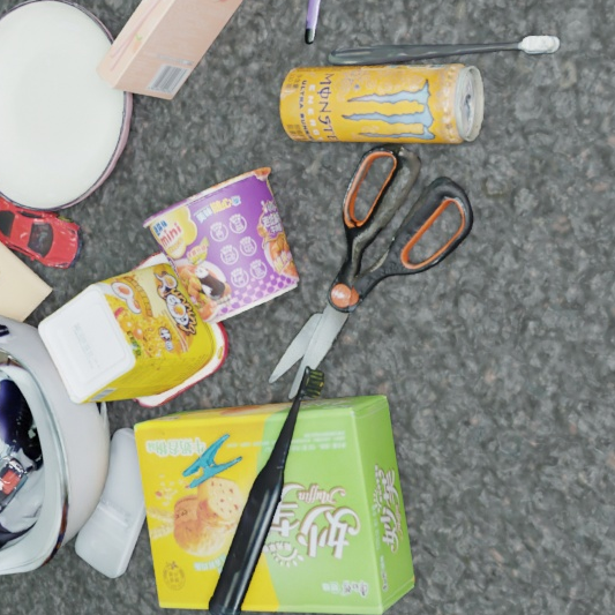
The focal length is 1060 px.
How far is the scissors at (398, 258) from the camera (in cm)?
83.1
